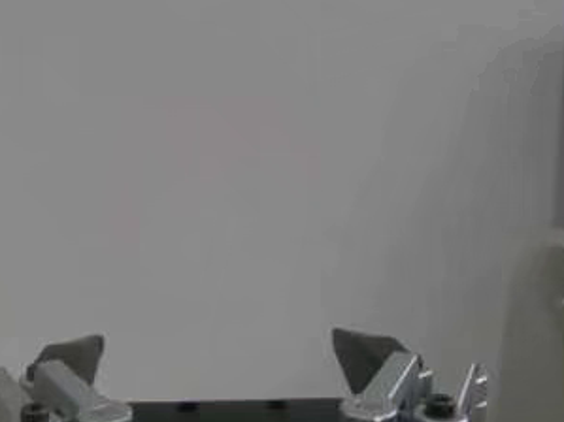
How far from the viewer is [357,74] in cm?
62.7

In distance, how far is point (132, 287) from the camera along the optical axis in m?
0.559

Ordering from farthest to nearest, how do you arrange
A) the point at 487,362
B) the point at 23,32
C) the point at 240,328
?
the point at 487,362, the point at 240,328, the point at 23,32

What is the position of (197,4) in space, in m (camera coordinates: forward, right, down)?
(0.576, -0.081, -0.195)

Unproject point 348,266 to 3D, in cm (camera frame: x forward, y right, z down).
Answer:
(62.3, 6.3, 5.5)

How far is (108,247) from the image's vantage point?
1.811 ft

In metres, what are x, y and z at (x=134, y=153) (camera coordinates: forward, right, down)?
(0.558, -0.137, -0.053)

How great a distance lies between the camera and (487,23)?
2.207 ft

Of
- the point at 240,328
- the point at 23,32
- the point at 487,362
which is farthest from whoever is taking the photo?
the point at 487,362

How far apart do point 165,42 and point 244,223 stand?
0.609ft

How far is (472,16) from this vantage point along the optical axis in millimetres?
668

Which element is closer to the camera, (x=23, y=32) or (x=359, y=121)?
(x=23, y=32)

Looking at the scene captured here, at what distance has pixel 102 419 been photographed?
14.5 cm

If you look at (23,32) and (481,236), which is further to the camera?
(481,236)

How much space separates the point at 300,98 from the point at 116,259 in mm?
235

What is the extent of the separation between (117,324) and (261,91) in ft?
0.850

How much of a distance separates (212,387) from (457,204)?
309mm

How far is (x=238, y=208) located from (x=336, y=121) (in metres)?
0.131

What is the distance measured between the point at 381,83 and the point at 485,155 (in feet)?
0.441

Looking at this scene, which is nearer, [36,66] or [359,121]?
[36,66]

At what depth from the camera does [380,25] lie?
2.085 ft

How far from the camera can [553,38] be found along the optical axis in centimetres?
69.6

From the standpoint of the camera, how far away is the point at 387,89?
2.090 ft
